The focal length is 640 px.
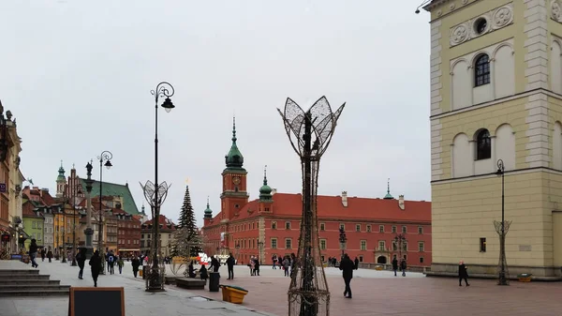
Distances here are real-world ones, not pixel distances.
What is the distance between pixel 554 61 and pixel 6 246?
46275 millimetres

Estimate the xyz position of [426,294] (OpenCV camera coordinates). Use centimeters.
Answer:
(567, 532, 2494)

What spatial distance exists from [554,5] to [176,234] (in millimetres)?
25512

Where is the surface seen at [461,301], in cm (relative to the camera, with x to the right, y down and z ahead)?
(614, 488, 2183)

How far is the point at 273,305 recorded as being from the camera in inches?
803

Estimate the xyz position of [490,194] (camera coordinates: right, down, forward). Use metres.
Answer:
(12.35, 2.16, 37.81)

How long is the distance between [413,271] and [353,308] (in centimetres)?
3870

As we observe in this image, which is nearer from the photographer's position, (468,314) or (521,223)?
(468,314)

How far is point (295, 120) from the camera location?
1290 centimetres

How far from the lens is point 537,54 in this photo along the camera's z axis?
35.8m

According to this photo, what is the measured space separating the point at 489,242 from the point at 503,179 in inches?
160

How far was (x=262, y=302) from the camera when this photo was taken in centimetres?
2147

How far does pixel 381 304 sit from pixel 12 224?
6417cm

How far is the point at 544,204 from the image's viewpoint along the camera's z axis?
115ft

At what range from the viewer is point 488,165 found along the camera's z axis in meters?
38.3

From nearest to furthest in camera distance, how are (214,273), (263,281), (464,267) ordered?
1. (214,273)
2. (464,267)
3. (263,281)

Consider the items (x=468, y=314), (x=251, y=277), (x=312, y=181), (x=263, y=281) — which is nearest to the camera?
(x=312, y=181)

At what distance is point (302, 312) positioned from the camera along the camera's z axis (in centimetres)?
1238

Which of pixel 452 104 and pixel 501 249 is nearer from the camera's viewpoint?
pixel 501 249

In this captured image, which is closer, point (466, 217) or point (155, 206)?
point (155, 206)

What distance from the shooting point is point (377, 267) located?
60.4 meters

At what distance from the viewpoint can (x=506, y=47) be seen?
37.6 m

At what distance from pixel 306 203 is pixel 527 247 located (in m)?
26.6
